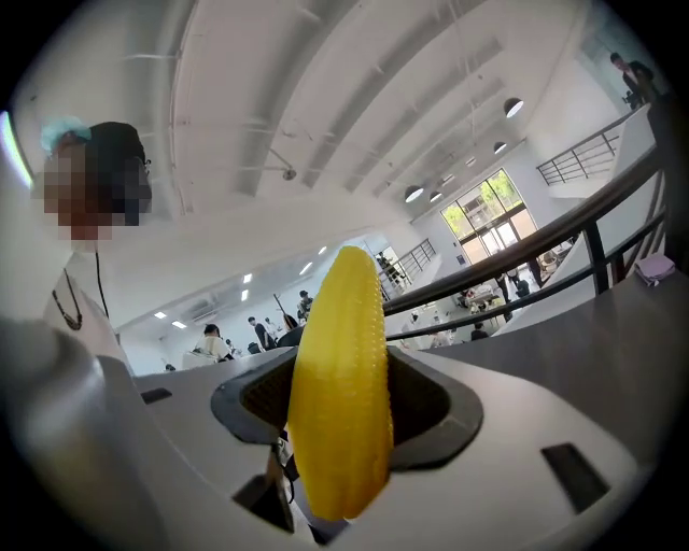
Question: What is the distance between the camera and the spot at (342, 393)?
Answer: 6.1cm

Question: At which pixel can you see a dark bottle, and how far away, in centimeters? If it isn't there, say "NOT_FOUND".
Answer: NOT_FOUND

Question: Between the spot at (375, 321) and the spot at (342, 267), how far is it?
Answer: 3.9cm

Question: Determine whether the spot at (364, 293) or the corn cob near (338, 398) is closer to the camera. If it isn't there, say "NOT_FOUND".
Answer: the corn cob near (338, 398)

